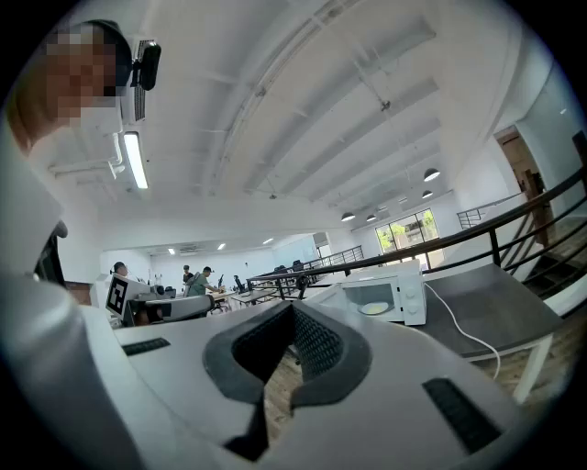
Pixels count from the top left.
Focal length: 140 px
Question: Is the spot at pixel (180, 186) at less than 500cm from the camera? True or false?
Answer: true

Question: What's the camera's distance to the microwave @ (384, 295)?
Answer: 72.9cm

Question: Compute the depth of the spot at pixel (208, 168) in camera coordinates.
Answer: 275.8cm

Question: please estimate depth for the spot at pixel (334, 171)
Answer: 453.0cm

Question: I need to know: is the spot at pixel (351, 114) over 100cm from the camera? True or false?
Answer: true

